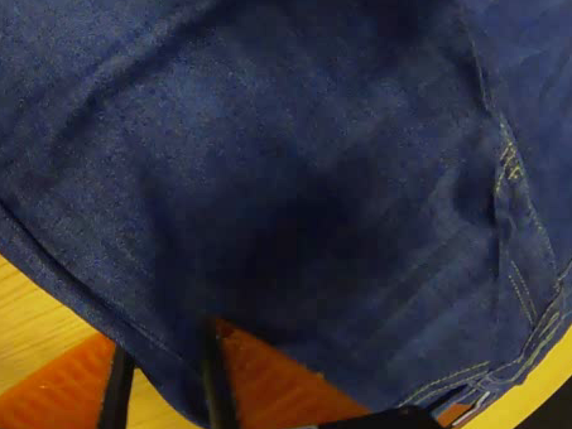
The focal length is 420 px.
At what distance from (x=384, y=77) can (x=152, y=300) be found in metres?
0.096

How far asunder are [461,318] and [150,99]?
14.3cm

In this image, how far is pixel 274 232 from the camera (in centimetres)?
10.9

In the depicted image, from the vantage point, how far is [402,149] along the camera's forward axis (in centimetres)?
11.8

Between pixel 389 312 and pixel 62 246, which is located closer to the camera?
pixel 62 246

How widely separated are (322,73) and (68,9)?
6.9cm

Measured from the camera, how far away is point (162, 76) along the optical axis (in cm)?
8.9

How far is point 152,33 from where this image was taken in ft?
0.278

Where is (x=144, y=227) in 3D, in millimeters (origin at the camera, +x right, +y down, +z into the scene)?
(-35, 4, 97)

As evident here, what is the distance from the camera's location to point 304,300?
0.119 m

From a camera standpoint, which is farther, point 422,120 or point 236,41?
point 422,120

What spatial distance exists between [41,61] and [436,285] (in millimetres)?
145

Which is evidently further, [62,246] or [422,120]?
[422,120]

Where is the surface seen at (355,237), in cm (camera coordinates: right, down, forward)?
(2.1, 0.8, 11.8)

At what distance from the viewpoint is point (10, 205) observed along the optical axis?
83 millimetres

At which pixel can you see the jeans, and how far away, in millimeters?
(167, 47), 87 millimeters

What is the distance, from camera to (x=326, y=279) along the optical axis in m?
0.119

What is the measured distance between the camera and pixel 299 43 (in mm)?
100
